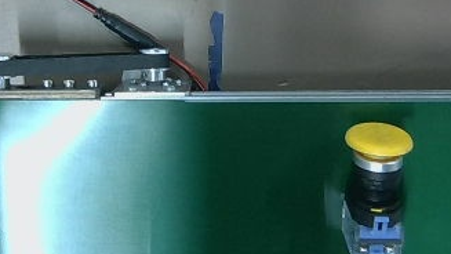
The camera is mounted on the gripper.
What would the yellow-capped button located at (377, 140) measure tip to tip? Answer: around 4.1 cm
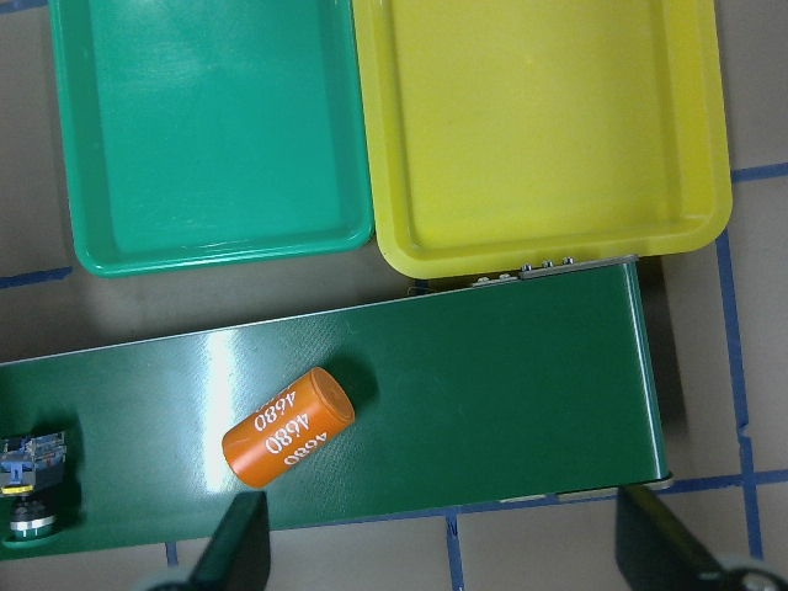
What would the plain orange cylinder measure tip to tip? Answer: around 9.4 cm
